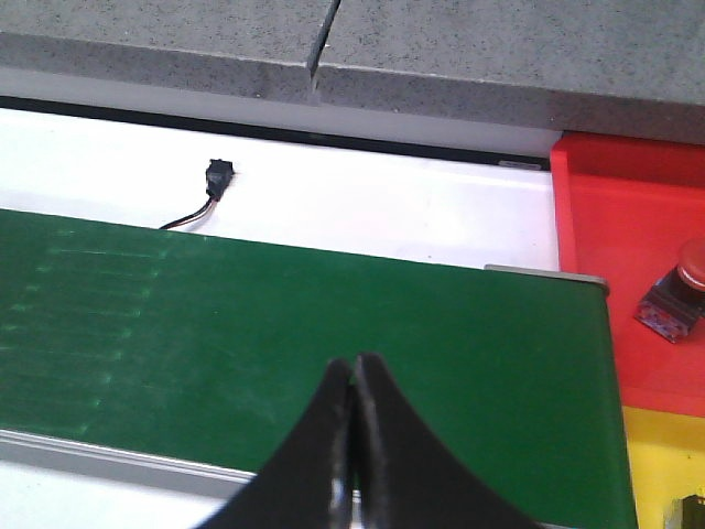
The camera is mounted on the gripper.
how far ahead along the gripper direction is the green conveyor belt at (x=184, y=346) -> Something like 185 mm.
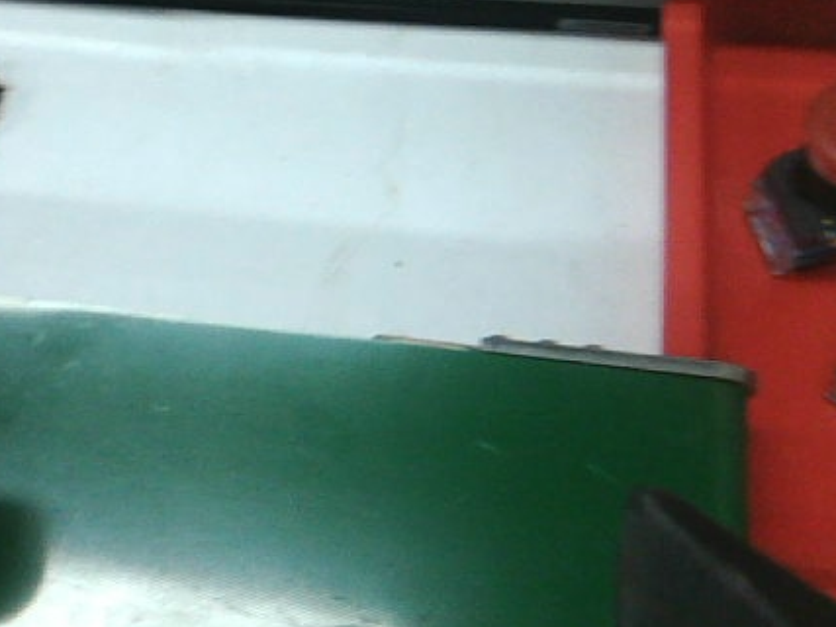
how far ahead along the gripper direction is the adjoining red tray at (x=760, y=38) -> Something like 307 mm.
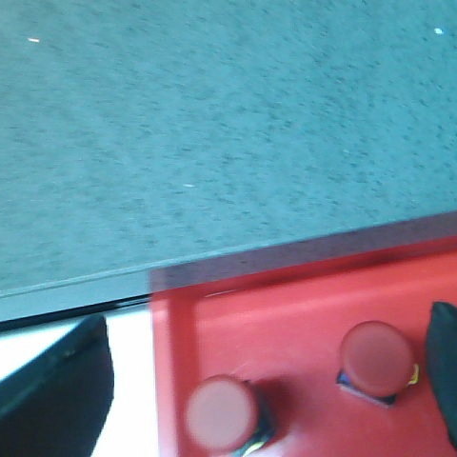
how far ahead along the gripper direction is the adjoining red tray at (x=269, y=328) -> Something like 182 mm.
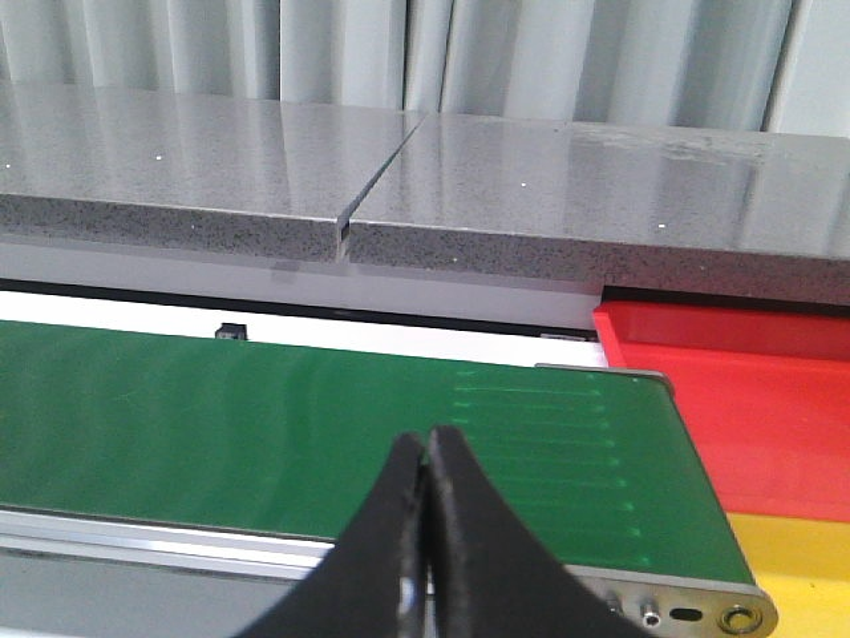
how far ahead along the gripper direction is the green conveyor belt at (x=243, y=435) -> Something like 174 mm.
